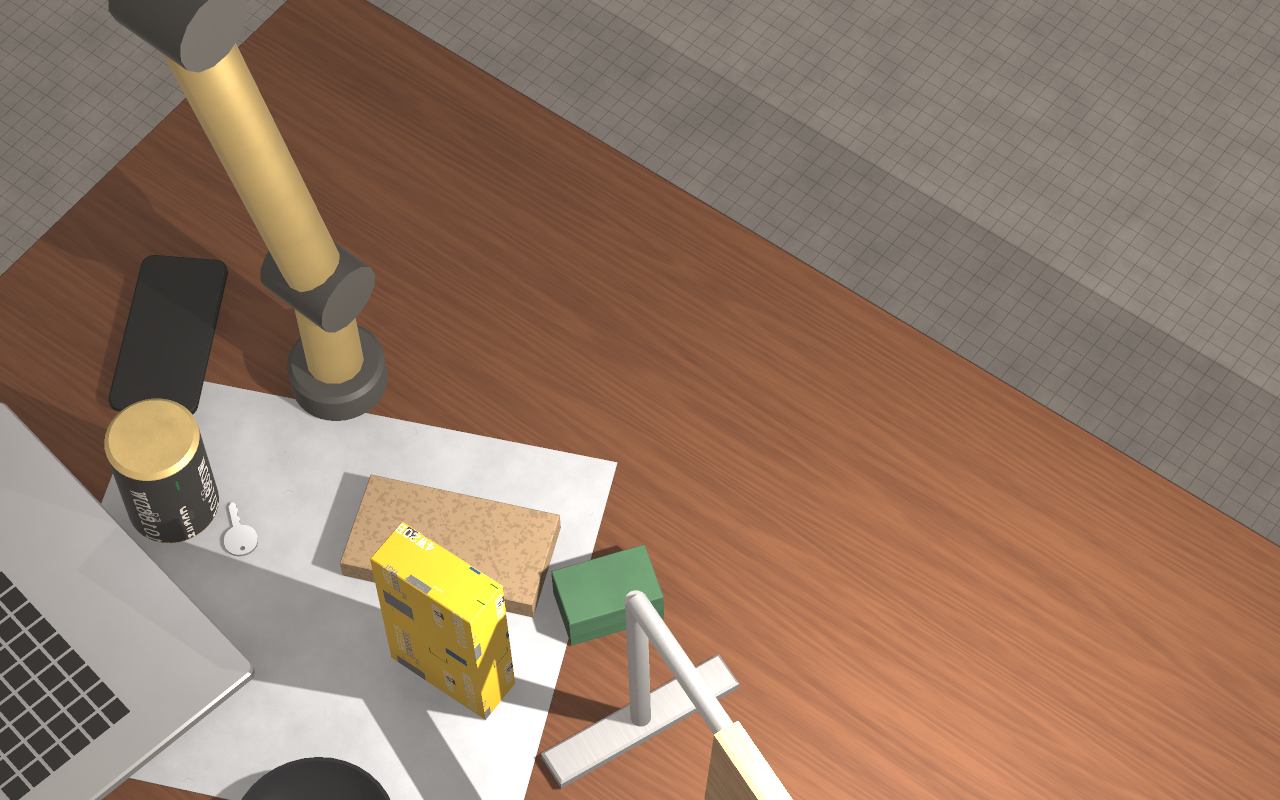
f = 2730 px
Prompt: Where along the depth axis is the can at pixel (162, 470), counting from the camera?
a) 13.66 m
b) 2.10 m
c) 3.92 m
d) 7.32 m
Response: b)

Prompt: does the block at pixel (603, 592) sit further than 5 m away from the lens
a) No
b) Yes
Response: a)

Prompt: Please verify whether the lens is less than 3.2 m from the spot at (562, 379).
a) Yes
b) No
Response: a)

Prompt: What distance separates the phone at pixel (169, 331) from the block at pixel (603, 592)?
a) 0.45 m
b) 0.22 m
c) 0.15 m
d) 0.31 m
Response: a)

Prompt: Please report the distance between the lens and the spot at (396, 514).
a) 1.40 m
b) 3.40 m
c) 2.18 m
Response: c)

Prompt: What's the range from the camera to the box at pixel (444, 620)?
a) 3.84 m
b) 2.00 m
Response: b)

